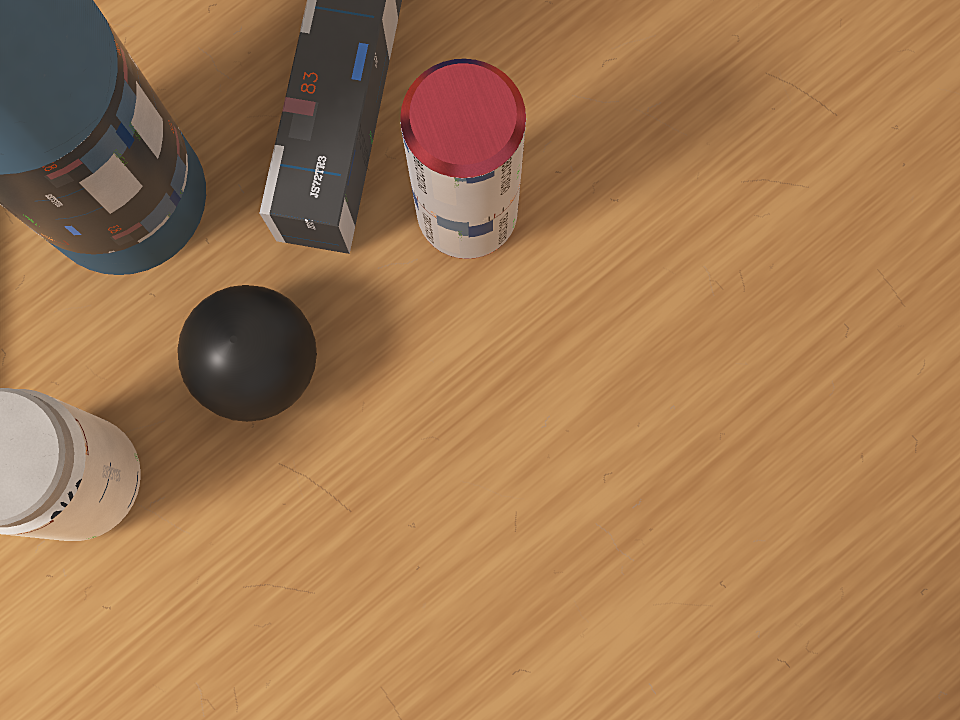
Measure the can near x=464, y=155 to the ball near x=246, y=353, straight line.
14.1 centimetres
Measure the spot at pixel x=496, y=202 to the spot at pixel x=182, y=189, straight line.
16.2 centimetres
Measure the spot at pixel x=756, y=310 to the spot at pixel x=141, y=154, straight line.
31.5 centimetres
